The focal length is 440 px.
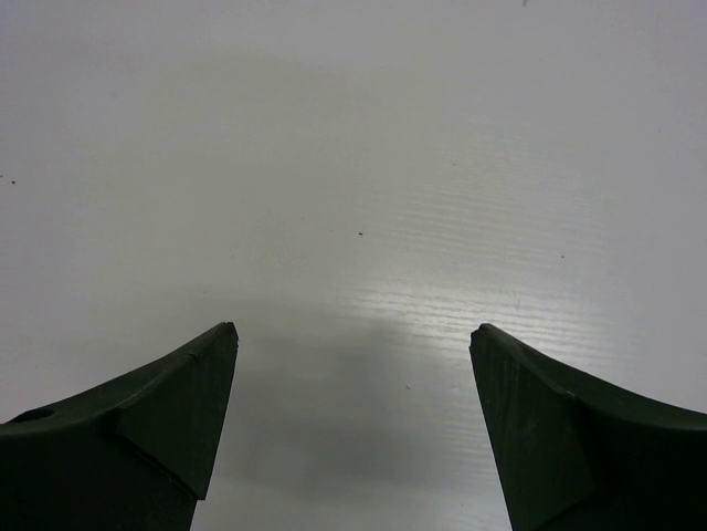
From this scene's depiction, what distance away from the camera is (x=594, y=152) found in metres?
0.251

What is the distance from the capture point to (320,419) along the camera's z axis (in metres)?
0.233

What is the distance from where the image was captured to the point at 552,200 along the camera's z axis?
24.8 cm

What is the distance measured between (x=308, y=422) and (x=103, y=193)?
18.2 centimetres

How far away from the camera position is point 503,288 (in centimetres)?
24.0

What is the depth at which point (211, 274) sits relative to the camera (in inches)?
9.78

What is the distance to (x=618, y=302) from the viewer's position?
23.7 cm

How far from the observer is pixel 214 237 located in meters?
0.252

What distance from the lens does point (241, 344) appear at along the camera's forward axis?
241 millimetres

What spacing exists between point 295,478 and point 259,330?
0.265 ft

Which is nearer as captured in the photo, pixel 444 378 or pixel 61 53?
pixel 444 378

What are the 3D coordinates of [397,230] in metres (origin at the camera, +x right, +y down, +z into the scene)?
(0.020, -0.023, 0.248)

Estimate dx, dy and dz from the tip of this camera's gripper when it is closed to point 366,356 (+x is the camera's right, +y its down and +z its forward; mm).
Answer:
(5, 25, 88)

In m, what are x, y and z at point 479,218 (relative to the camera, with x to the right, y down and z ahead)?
(0.067, -0.030, 0.248)

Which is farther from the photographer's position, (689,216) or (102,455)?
(689,216)

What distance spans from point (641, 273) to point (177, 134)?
282mm

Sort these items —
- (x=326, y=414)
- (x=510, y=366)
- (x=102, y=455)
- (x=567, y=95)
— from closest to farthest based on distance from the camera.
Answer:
(x=102, y=455) → (x=510, y=366) → (x=326, y=414) → (x=567, y=95)

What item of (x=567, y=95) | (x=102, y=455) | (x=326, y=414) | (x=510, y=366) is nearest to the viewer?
(x=102, y=455)

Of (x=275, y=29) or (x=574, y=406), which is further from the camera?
(x=275, y=29)

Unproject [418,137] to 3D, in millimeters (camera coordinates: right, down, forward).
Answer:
(33, -79, 257)

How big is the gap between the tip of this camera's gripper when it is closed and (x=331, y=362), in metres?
0.094

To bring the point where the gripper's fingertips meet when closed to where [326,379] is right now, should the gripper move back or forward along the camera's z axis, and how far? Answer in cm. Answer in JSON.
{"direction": "forward", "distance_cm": 8.7}

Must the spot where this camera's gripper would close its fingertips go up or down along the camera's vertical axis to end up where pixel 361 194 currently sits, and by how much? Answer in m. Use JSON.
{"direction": "up", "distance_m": 0.066}

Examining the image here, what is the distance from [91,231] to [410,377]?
205 mm

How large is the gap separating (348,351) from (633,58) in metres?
0.244

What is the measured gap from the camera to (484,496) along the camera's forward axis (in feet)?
0.733

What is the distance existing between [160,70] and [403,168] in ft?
0.546
